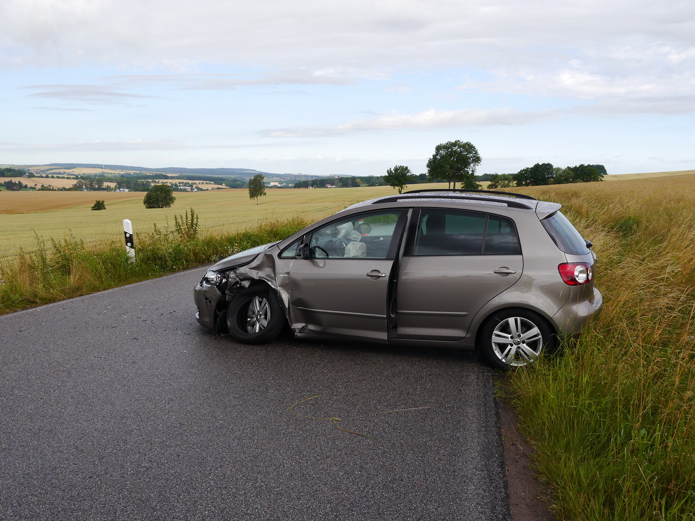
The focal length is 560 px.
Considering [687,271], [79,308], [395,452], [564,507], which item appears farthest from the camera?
[79,308]

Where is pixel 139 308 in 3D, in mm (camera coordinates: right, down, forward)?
(-2997, 699, 8272)

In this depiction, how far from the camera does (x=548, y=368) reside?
469cm

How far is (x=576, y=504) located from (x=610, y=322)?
3.00 metres

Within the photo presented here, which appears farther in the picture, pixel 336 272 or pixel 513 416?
pixel 336 272

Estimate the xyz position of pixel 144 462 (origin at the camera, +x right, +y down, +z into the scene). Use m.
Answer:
(-1.31, 1.31, 3.72)

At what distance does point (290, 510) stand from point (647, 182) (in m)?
57.2

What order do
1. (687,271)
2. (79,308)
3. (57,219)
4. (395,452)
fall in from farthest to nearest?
(57,219), (79,308), (687,271), (395,452)

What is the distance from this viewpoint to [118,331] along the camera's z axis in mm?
7090

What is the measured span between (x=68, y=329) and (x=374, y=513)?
553cm

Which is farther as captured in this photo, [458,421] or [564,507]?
[458,421]

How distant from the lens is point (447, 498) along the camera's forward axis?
3225 mm

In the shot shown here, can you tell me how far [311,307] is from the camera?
586 cm

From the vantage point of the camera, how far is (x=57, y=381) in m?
5.29

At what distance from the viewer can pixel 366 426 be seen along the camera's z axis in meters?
4.21

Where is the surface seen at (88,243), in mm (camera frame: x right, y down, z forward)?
(-6747, -459, 14977)

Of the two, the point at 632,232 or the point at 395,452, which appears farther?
the point at 632,232

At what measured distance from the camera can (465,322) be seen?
5.30 meters

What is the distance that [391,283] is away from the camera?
17.8ft

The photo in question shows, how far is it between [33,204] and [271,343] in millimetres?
81974

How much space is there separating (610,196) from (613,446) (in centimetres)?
2370

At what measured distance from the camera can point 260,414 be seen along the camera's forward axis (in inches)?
175

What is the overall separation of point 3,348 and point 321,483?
4768 mm
